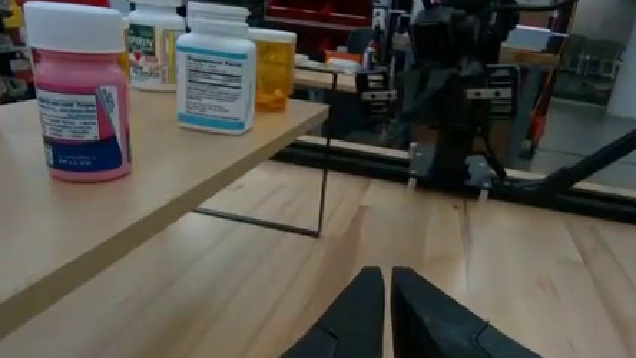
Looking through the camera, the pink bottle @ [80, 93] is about 21.6 cm away.
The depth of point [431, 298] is 8.4 cm.
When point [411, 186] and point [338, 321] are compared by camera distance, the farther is point [411, 186].
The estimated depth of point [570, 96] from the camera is 458.5 cm.
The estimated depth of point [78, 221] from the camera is 19.0 cm.
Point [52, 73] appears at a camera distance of 21.3 cm.
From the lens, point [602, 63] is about 442.8 cm away.
